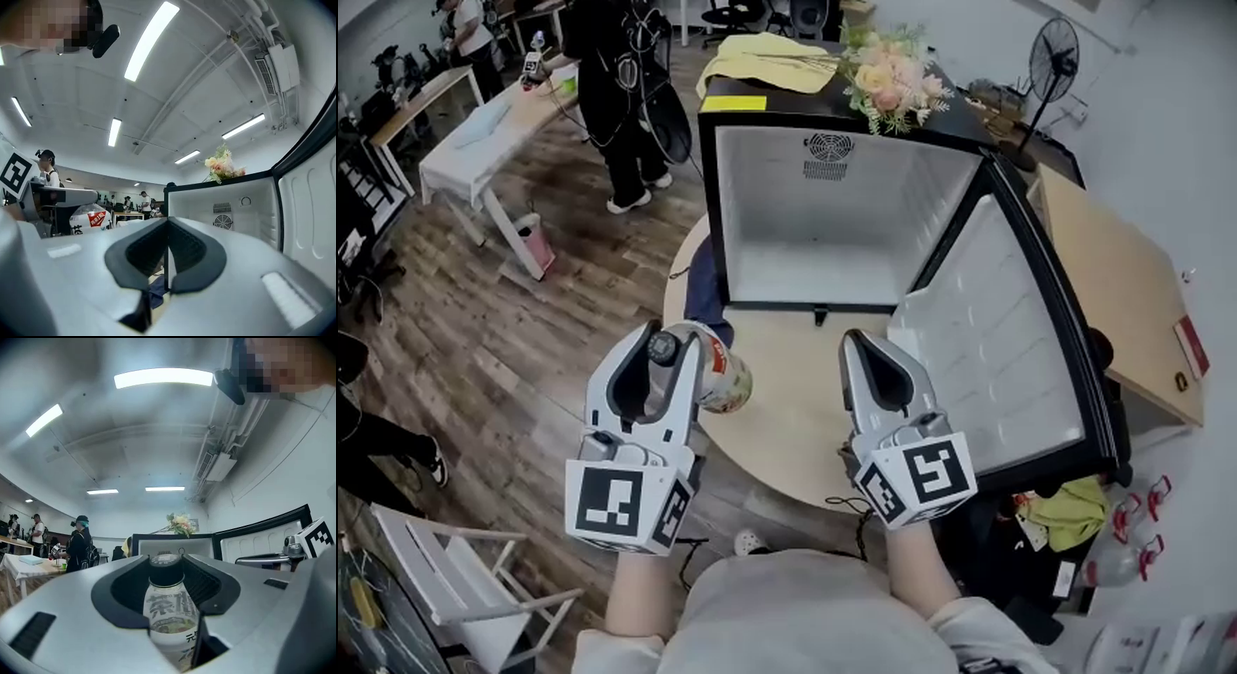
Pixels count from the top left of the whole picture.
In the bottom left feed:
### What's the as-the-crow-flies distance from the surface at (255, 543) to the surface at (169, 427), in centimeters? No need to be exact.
The 3D distance between the surface at (255, 543) and the surface at (169, 427) comes to 247 centimeters.

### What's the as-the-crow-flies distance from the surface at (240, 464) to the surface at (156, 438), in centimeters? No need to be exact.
The 3D distance between the surface at (240, 464) and the surface at (156, 438) comes to 225 centimeters.

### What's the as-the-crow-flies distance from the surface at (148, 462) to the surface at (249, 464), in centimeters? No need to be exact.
The 3D distance between the surface at (148, 462) and the surface at (249, 464) comes to 273 centimeters.

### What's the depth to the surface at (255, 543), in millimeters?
In this image, the depth of the surface at (255, 543) is roughly 284 millimeters.

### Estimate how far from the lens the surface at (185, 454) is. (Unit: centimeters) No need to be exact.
Along the camera's viewing axis, the surface at (185, 454) is 260 centimeters out.

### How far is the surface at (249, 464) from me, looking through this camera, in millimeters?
The surface at (249, 464) appears at a camera distance of 1829 millimeters.

